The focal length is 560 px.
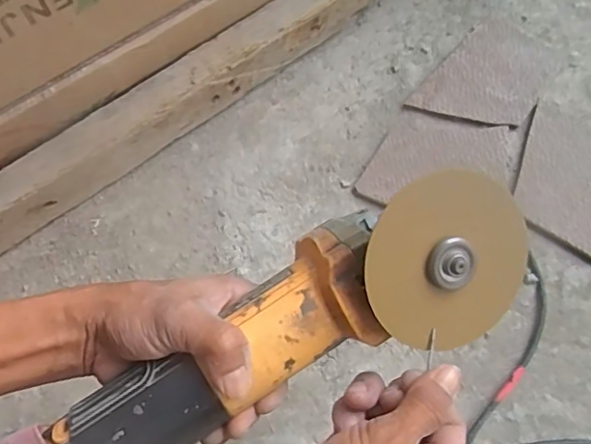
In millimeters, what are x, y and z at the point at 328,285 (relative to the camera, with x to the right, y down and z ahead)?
(18, 35, 314)

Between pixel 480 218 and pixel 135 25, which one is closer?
pixel 480 218

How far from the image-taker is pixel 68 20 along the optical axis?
17.41 inches

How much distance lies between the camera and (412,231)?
301 mm

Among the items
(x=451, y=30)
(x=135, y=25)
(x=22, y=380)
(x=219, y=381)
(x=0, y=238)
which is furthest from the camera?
(x=451, y=30)

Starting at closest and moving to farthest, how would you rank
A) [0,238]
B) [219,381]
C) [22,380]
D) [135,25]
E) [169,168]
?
[219,381] < [22,380] < [135,25] < [0,238] < [169,168]

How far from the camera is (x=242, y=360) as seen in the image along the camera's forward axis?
298mm

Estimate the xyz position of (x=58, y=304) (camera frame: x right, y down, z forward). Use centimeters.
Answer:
(-13.7, 4.8, 32.6)

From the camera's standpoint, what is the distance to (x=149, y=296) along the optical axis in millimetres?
316

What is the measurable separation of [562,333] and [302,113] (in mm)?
350

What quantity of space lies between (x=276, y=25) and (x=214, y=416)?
0.411m

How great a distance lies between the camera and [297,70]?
25.80 inches

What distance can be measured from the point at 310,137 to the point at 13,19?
30.6cm

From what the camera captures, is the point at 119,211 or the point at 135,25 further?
the point at 119,211

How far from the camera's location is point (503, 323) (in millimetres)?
543

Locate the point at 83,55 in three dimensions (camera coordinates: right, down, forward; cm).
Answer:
(-18.1, -14.2, 48.2)

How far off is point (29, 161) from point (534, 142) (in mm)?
518

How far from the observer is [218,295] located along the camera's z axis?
0.338m

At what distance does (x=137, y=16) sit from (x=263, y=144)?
187mm

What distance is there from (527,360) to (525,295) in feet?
0.207

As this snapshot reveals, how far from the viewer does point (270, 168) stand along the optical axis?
59.8 centimetres

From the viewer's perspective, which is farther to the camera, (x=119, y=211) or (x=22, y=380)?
(x=119, y=211)

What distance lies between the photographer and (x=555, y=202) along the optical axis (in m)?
0.585
